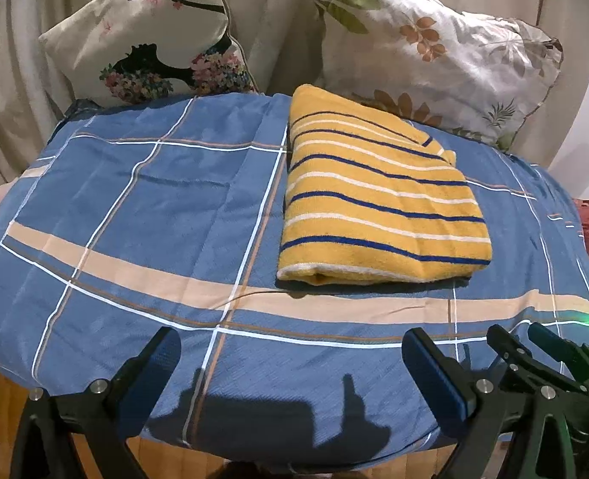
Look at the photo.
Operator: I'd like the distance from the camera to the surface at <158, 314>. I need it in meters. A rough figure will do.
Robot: The camera is 0.19 m from the surface at <158, 314>.
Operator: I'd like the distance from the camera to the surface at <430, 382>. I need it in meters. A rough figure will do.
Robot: The camera is 0.08 m from the surface at <430, 382>.
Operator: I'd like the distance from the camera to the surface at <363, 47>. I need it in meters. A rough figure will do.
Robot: The camera is 0.32 m from the surface at <363, 47>.
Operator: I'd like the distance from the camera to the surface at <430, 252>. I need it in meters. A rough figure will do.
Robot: The camera is 0.21 m from the surface at <430, 252>.
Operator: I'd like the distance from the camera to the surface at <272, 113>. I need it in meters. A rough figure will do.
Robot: The camera is 0.37 m from the surface at <272, 113>.
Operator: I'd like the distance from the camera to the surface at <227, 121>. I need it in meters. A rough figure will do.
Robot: The camera is 0.36 m from the surface at <227, 121>.
